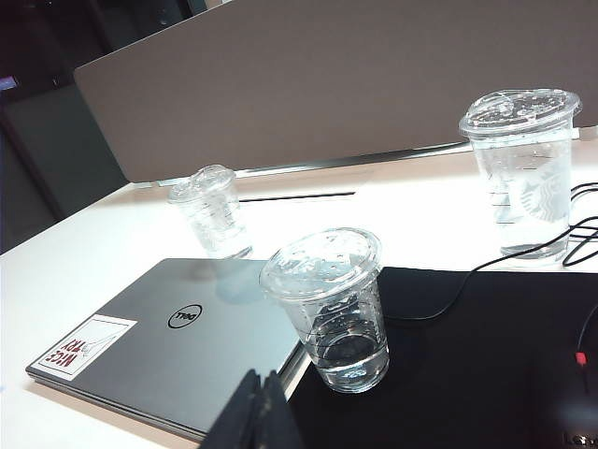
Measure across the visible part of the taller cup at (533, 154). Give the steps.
Actual size ~ 13.8 cm
Edges: (511, 90), (560, 233)
Apparent size = sqrt((560 - 511)**2 + (233 - 90)**2) = 151 px
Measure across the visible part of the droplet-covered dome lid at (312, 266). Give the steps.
Actual size ~ 9.1 cm
Edges: (261, 284), (381, 244)
Apparent size = sqrt((381 - 261)**2 + (284 - 244)**2) = 126 px
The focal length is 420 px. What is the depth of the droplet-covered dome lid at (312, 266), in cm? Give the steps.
Depth = focal length * actual size / apparent size = 420 * 9.1 / 126 = 30.3 cm
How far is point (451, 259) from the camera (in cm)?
45.5
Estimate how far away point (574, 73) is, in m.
0.574
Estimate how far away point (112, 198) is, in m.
1.206
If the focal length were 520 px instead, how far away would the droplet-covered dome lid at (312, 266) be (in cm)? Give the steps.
Depth = focal length * actual size / apparent size = 520 * 9.1 / 126 = 37.6 cm
